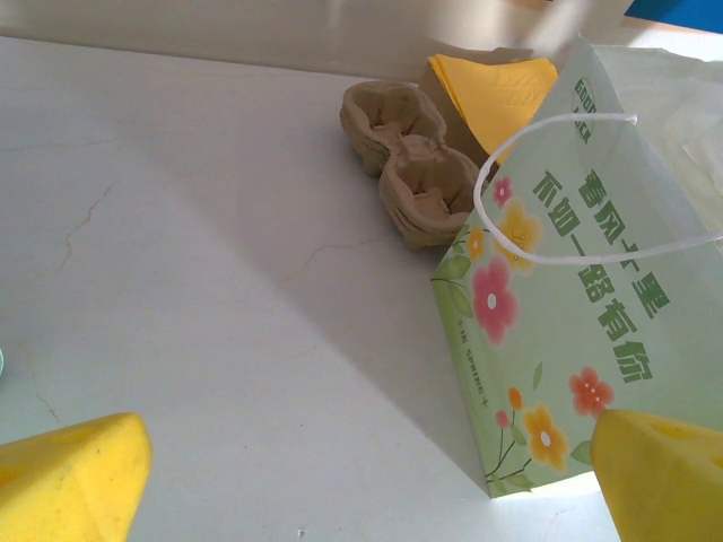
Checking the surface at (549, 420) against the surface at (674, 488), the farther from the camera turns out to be the surface at (549, 420).
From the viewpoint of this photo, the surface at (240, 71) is 56 centimetres away.
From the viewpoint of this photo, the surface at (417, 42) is 62 centimetres away.
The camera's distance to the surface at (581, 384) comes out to 26 centimetres.
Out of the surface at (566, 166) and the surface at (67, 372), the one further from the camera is the surface at (67, 372).
